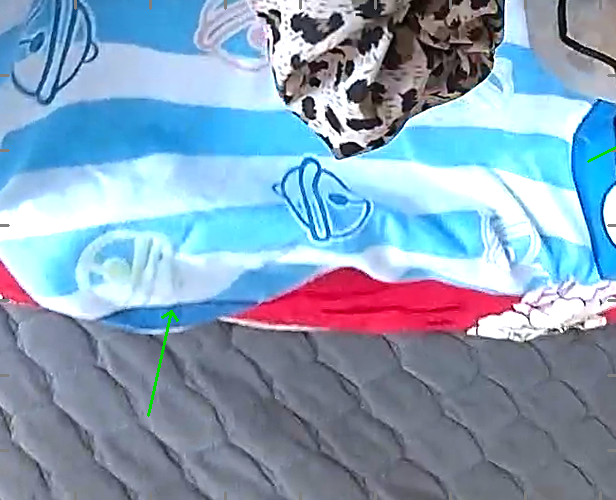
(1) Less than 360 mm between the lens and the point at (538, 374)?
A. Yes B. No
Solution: B
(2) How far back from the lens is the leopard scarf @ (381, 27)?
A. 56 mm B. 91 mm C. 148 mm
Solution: B
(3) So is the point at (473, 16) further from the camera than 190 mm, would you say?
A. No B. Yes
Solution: A
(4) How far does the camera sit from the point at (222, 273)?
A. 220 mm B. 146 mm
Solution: A
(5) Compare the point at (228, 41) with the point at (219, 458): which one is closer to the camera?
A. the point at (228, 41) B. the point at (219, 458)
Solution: A
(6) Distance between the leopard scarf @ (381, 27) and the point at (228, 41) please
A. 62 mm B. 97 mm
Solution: B
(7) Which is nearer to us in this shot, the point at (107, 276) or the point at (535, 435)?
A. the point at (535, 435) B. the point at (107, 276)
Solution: B
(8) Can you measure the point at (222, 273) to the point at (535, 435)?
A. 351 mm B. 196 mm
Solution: A
